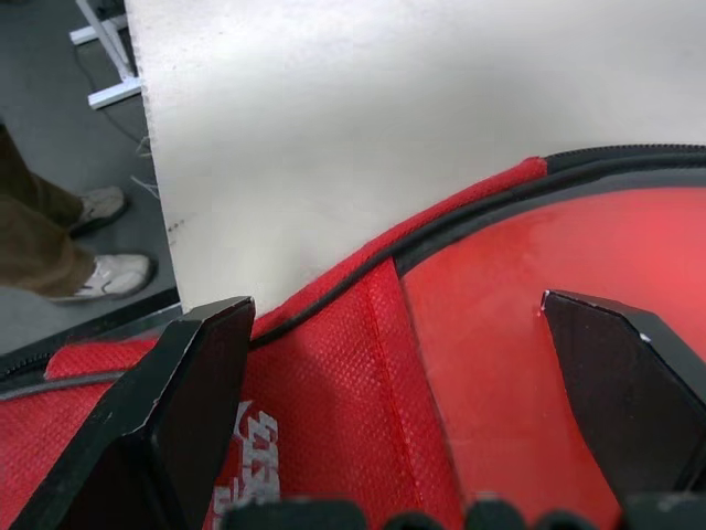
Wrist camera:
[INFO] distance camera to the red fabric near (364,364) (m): 0.10
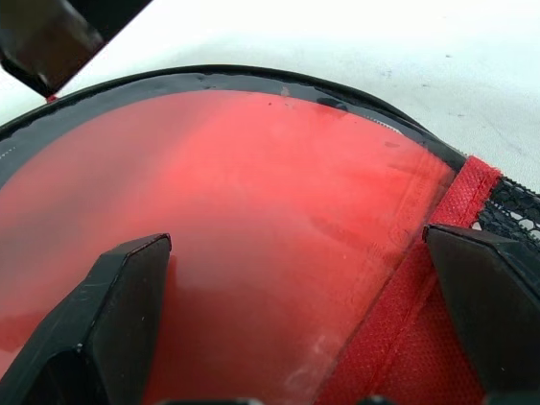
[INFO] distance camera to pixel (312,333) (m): 0.09
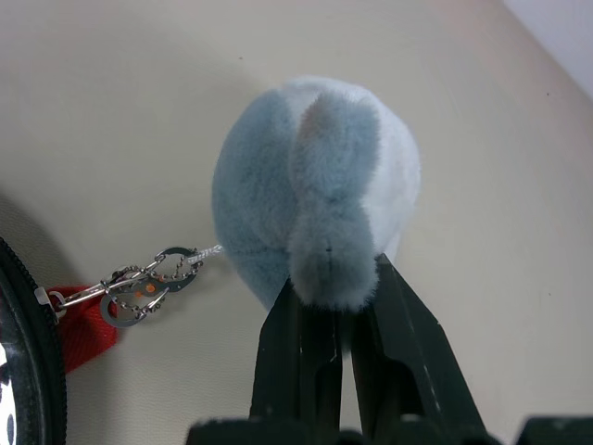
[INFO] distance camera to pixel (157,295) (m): 0.14
